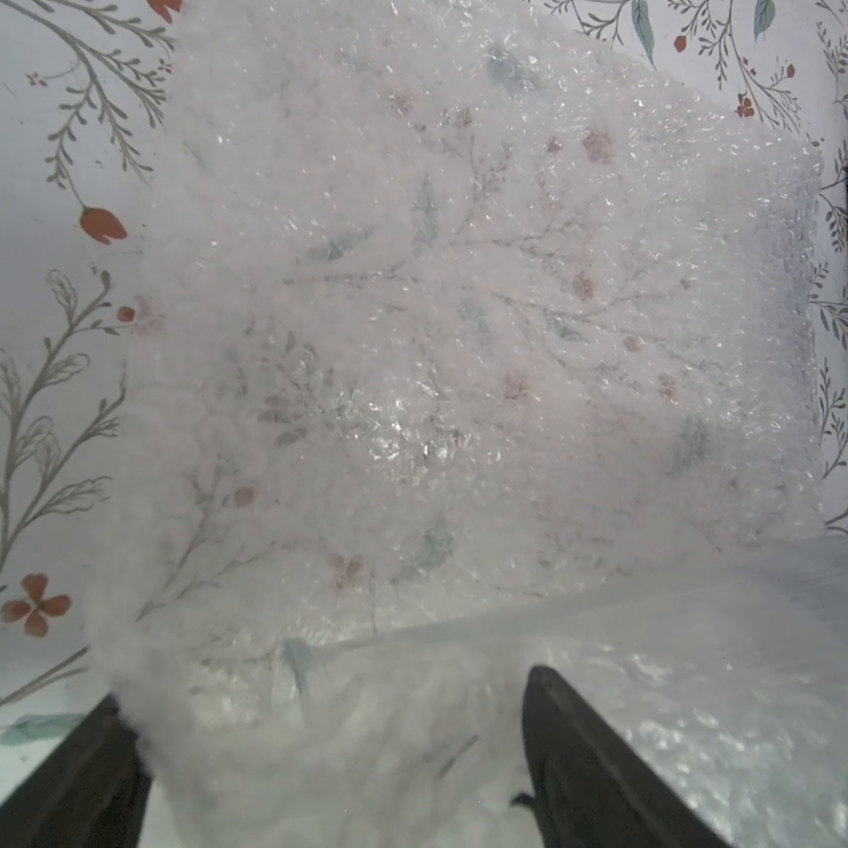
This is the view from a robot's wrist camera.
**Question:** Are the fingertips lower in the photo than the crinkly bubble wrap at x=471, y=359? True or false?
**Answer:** true

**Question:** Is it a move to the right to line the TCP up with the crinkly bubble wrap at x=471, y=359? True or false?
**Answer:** true

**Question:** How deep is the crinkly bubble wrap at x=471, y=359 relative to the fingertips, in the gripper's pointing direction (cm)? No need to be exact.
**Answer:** 10 cm

